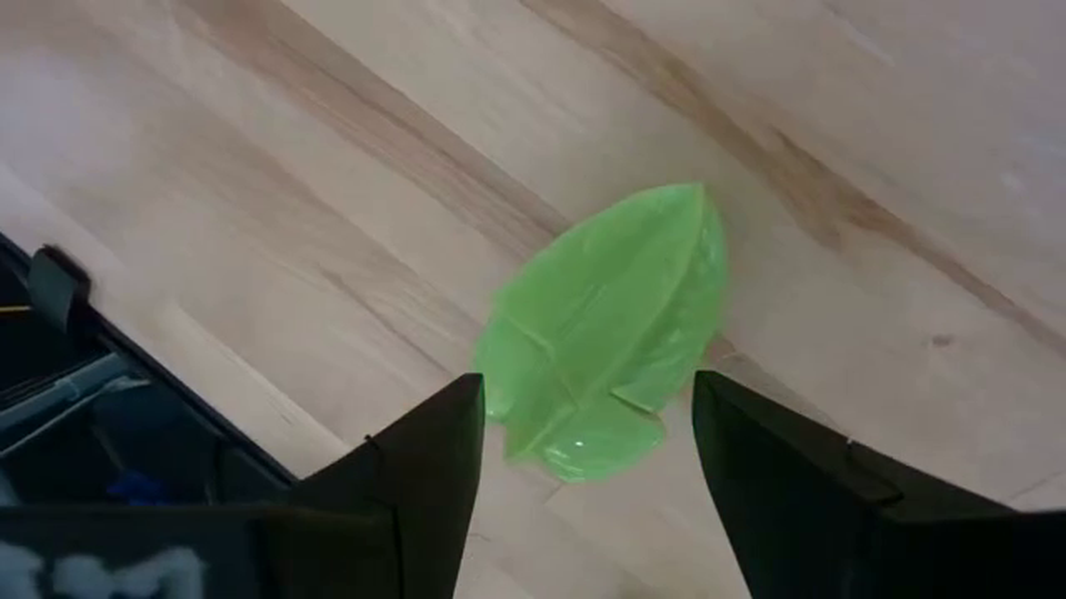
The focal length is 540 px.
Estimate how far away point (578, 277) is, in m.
0.116
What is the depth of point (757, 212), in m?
0.127
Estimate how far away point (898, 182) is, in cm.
11.4
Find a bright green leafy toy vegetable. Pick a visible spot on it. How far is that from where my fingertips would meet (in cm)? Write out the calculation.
Where the fingertips would meet: pixel (586, 394), depth ≈ 10.9 cm
Bright green leafy toy vegetable: pixel (605, 321), depth ≈ 11.3 cm
Forward = object depth - fingertip depth = 11.3 - 10.9 = 0.4 cm
Right of the fingertips ≈ 0.5 cm
Down from the fingertips ≈ -1.4 cm
Straight-line distance = √(forward² + right² + down²) = √(0.4² + 0.5² + (-1.4)²) = 1.5 cm
